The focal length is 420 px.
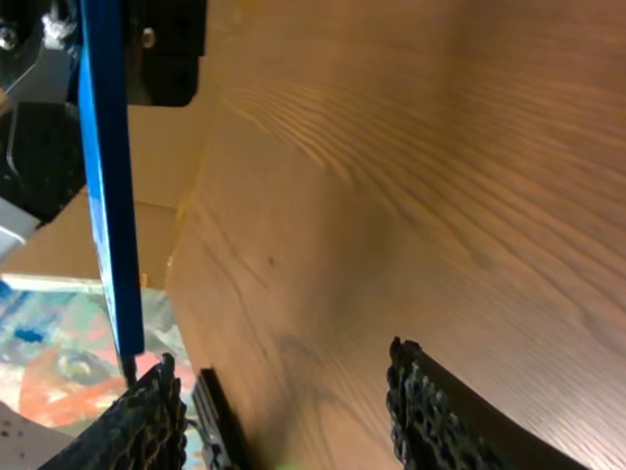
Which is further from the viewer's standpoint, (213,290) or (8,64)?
(213,290)

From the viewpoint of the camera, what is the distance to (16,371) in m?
0.968

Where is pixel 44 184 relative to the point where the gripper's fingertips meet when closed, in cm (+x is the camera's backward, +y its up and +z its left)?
(-12.8, 6.3, 14.0)

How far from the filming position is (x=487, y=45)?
0.345 metres

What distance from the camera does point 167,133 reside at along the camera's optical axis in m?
0.871

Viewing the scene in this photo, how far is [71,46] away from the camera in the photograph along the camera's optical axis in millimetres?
98

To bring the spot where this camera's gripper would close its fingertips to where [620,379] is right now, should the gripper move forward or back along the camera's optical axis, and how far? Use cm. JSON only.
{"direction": "forward", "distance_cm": 15.4}

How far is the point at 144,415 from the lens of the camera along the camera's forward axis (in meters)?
0.075

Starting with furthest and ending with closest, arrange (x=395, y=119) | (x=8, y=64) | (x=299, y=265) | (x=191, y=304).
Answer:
1. (x=191, y=304)
2. (x=299, y=265)
3. (x=395, y=119)
4. (x=8, y=64)

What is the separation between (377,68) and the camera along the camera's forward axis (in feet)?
1.472

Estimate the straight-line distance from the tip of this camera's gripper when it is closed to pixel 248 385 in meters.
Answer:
0.530

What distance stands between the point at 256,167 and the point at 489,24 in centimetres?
38.8

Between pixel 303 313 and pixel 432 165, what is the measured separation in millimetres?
230

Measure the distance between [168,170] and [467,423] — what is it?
92.2 centimetres

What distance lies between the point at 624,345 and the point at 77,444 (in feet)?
0.921

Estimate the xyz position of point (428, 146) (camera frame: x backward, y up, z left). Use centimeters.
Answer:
(-38.1, 7.7, -10.0)

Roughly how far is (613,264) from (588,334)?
4.3 centimetres

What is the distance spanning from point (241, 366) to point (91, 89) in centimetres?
57.0

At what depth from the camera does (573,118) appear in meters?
0.286

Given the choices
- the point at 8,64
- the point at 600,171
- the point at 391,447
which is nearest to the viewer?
the point at 8,64

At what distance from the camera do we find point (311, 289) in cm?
49.4

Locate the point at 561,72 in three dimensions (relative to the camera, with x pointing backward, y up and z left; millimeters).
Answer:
(-296, 108, -164)

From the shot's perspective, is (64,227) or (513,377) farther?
(64,227)

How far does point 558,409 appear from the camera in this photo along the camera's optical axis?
0.270m

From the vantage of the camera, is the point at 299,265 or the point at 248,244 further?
the point at 248,244

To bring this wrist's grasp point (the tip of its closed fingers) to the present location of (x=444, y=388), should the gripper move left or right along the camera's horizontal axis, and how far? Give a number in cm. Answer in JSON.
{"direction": "right", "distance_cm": 3.2}

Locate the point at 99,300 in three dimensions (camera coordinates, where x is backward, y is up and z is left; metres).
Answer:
(-0.980, -0.160, 0.518)
